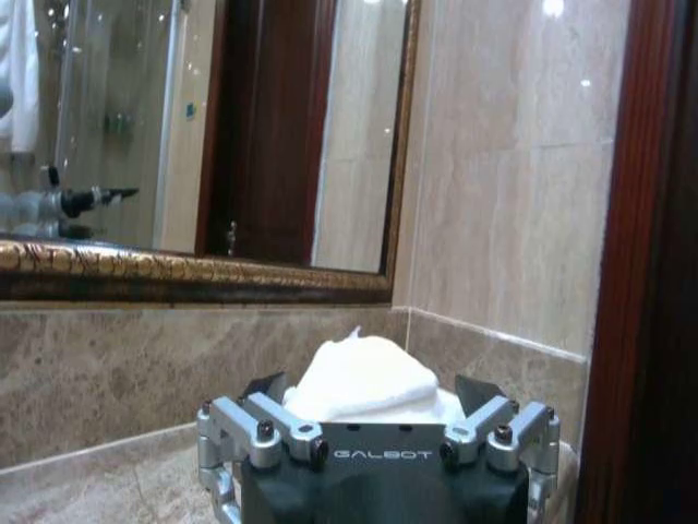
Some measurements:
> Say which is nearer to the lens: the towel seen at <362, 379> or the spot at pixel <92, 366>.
The spot at pixel <92, 366>.
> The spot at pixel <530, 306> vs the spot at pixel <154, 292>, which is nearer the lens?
The spot at pixel <154, 292>.
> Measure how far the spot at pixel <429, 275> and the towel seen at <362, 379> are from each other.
37 cm.
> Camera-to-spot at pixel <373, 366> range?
51 cm.
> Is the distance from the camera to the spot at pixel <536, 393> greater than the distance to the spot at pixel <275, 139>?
No.
